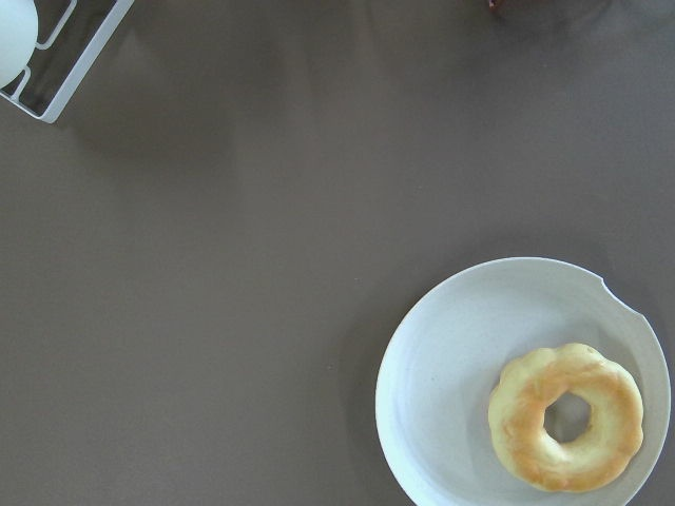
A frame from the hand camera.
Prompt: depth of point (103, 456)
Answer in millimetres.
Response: 357

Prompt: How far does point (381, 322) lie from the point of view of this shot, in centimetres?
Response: 35.5

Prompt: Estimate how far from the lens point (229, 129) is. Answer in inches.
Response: 13.7

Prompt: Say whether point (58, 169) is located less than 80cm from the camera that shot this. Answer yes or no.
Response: yes

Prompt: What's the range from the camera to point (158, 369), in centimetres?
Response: 35.5

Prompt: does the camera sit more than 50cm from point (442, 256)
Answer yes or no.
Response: no

